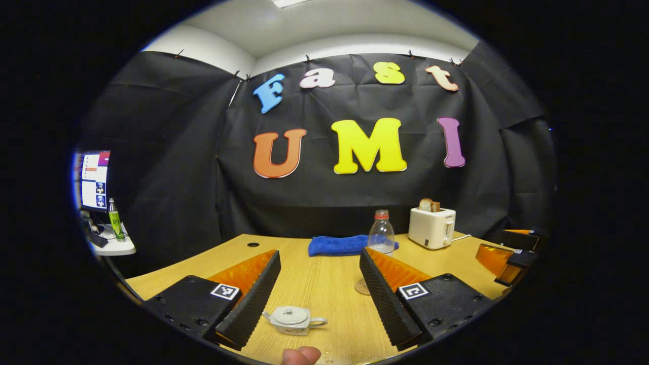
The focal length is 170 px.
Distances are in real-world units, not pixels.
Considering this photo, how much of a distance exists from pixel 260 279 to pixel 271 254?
0.044 m

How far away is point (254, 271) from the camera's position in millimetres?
98

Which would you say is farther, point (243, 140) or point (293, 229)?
point (243, 140)

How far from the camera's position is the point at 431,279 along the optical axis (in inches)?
2.62

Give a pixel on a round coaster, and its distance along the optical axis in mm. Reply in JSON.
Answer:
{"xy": [362, 286], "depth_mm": 320}

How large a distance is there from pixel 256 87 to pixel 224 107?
0.291 meters

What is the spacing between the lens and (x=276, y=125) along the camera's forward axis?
884 mm

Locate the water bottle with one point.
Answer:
(381, 235)

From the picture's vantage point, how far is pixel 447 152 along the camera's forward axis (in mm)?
612

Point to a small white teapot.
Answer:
(293, 321)

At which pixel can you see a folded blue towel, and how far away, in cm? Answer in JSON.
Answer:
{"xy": [334, 245], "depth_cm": 57.6}

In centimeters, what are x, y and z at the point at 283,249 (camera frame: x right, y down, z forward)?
(-15.8, 28.4, 59.4)

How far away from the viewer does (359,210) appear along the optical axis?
0.716 meters

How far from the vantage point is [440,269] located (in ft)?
1.011

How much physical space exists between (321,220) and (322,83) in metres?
0.915

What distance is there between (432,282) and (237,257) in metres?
0.585

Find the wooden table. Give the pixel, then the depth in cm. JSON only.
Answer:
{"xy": [324, 289], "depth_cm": 31.9}

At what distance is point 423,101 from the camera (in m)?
0.662

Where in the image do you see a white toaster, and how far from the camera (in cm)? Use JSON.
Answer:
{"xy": [431, 227], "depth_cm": 46.5}

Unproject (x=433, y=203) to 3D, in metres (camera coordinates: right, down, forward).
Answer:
(0.436, 0.074, 0.529)

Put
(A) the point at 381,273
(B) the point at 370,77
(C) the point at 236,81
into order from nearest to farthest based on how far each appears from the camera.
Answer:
(A) the point at 381,273
(B) the point at 370,77
(C) the point at 236,81

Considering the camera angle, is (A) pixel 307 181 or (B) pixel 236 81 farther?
(B) pixel 236 81

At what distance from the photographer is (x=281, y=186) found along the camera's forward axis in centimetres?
80.5
